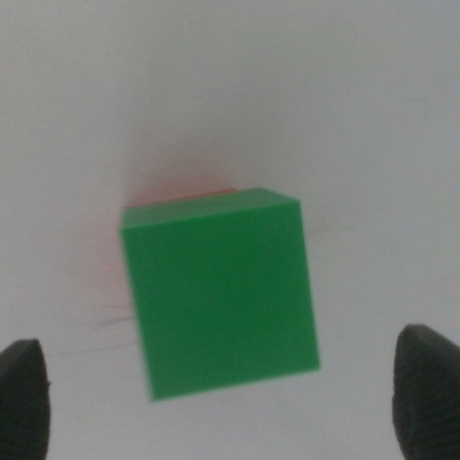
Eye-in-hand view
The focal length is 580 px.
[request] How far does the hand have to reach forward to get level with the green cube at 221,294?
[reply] 1.4 in
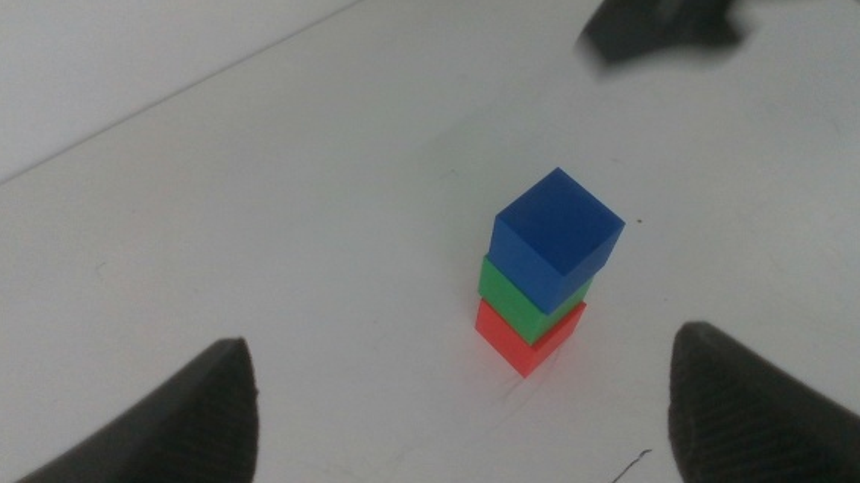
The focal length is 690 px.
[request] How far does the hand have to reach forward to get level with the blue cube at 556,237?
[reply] 9.0 in
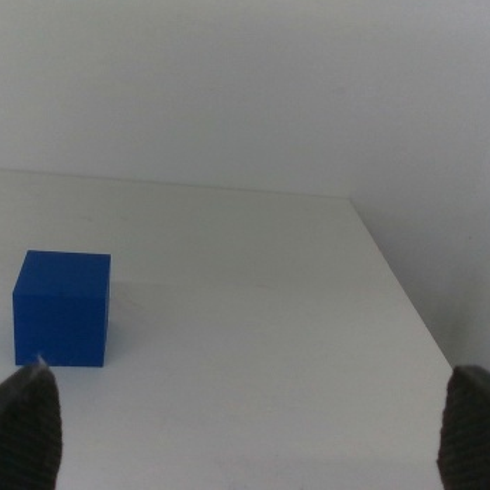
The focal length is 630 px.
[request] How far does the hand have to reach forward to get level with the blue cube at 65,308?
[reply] 8.9 in
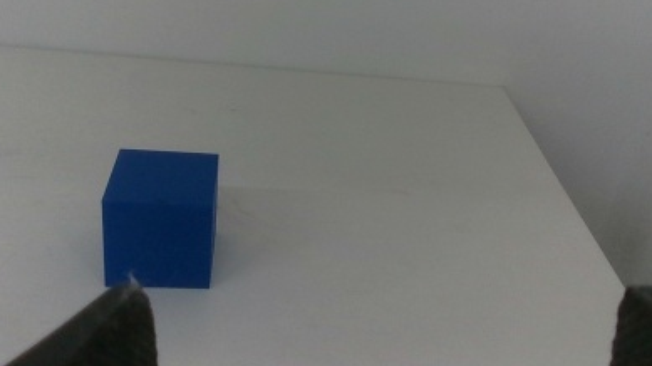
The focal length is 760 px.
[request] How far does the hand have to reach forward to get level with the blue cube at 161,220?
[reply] 8.9 in
